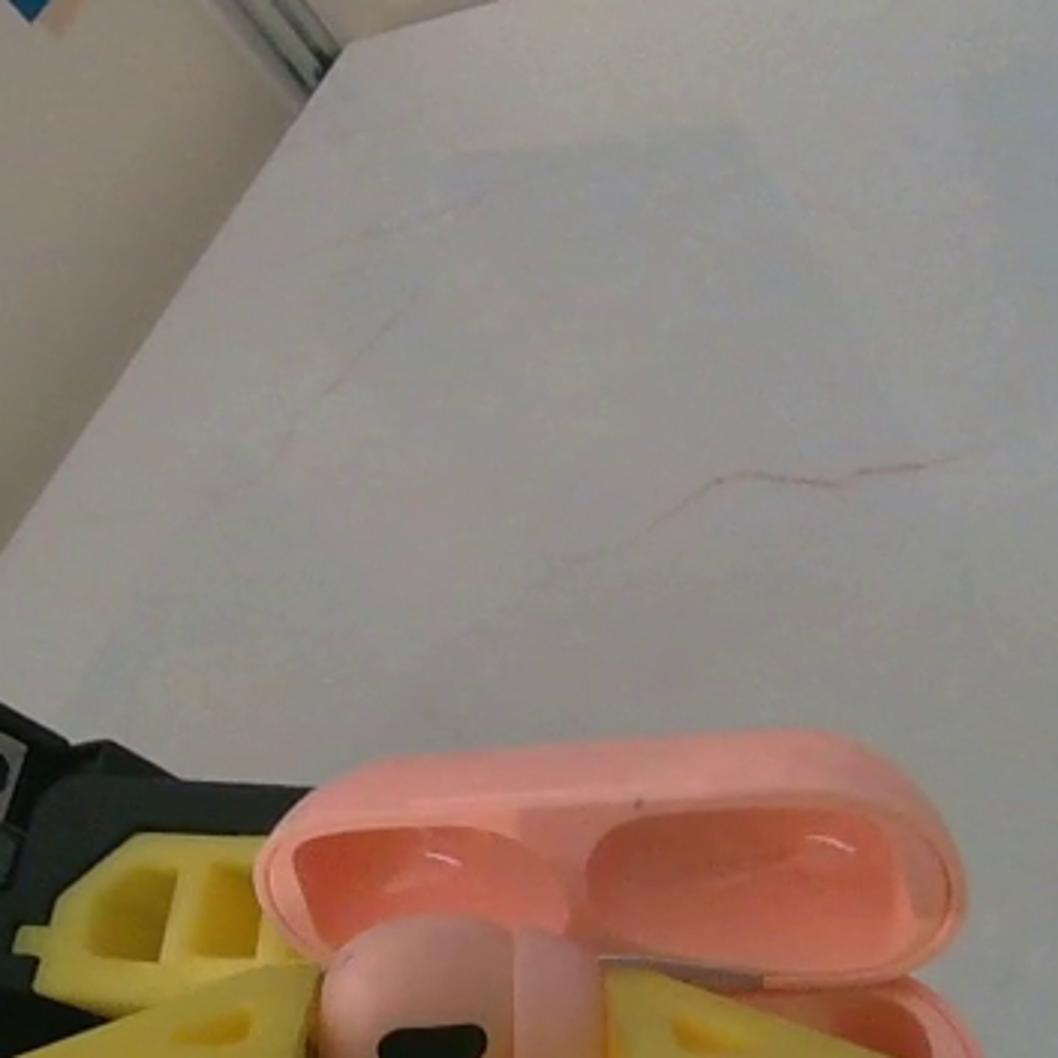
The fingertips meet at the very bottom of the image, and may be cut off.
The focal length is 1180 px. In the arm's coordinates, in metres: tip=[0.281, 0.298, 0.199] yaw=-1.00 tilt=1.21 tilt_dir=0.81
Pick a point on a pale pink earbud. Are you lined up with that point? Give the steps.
Pale pink earbud: at (431, 1041)
Spot straight below the gripper: (464, 1030)
Gap right in the image ~ 0.005 m (as if seen from straight overhead; perspective puts the point's pixel left of the landing spot)
Gap up in the image ~ -0.005 m
Image right, in the arm's axes = (cos(yaw), sin(yaw)) = (cos(-1.00), sin(-1.00)) = (0.540, -0.841)
Image up, in the arm's axes = (-sin(yaw), cos(yaw)) = (0.841, 0.540)
Move = gap right * image right + gap up * image up = 0.005 * (0.540, -0.841) + (-0.005) * (0.841, 0.540) = (-0.002, -0.007) m
Goal = tip + move = (0.281, 0.298) + (-0.002, -0.007) = (0.279, 0.291) m
Length of the move = sqrt((-0.002)**2 + (-0.007)**2) = 0.007 m
Lined up (within 0.02 m)? 0.007 < 0.02, so yes
